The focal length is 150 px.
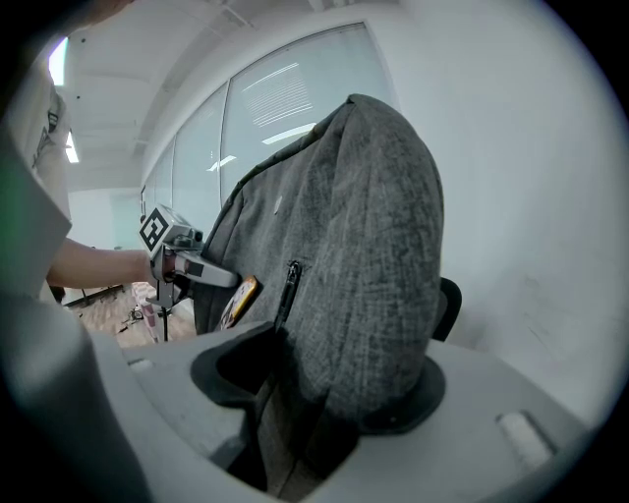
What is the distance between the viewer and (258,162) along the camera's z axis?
73.0 centimetres

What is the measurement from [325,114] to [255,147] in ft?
1.430

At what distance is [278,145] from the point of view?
26.39 inches

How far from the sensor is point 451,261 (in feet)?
1.572

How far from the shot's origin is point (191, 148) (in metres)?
0.997

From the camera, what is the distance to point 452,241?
0.466 meters

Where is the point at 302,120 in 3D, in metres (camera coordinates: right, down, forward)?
(-0.065, -0.654, 0.600)

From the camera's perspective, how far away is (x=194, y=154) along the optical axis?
3.210ft

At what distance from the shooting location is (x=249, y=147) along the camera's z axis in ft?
2.429

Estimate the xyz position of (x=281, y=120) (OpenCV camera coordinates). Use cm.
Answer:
(-18.0, -70.2, 63.6)

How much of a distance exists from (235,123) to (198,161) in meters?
0.517

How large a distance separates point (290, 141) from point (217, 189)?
62.9cm

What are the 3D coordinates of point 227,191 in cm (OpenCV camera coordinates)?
(-58.1, -39.8, 86.3)

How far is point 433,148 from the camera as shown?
0.422m

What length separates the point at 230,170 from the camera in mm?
824

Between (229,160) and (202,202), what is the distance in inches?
16.98
